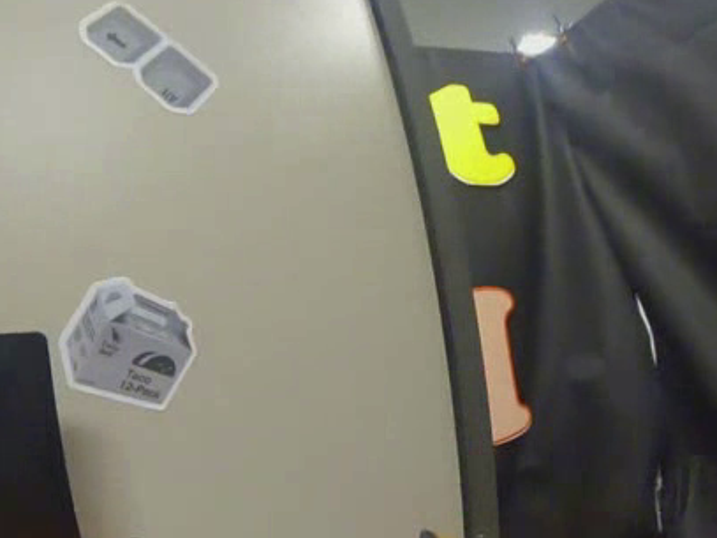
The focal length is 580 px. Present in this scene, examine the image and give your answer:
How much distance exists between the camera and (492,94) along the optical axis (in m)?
1.28

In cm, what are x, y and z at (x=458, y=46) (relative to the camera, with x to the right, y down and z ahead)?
(27.9, -65.9, 136.0)

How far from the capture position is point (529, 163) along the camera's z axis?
3.995ft

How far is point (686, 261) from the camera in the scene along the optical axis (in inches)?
35.66

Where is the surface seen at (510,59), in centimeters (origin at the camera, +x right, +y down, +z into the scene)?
(40.8, -61.7, 133.9)

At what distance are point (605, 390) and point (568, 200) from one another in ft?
1.51

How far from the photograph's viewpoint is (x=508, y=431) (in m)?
0.97

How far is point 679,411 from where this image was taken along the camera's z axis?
3.015 feet

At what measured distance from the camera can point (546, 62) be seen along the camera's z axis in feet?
4.18

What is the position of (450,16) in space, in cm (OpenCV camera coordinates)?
(24.9, -71.4, 127.1)

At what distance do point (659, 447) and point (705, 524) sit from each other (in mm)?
208

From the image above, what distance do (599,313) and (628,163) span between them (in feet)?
1.14

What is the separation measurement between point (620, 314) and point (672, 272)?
15.6 centimetres

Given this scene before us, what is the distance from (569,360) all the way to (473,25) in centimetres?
93.8

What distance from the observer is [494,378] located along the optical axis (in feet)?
3.25

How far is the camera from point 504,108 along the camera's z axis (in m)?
1.27

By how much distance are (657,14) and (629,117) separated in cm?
25.8

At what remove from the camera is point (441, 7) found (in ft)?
4.08
